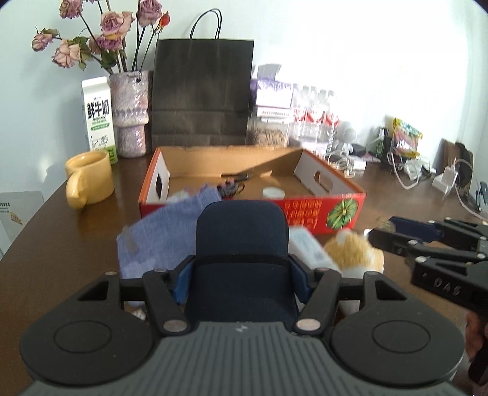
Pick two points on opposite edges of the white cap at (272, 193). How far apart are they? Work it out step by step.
Physical size: about 4.3 cm
Endpoints: (262, 193), (285, 193)
Apparent size = 285 - 262 = 23 px
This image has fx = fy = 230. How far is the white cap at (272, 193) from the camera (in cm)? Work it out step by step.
Distance from the camera = focal length * physical size / apparent size = 230 * 4.3 / 23 = 43.0 cm
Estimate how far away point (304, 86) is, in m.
0.63
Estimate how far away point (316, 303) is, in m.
0.07
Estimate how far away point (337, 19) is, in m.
0.52
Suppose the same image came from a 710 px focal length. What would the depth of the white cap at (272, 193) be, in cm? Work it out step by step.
Distance from the camera = focal length * physical size / apparent size = 710 * 4.3 / 23 = 132.7 cm
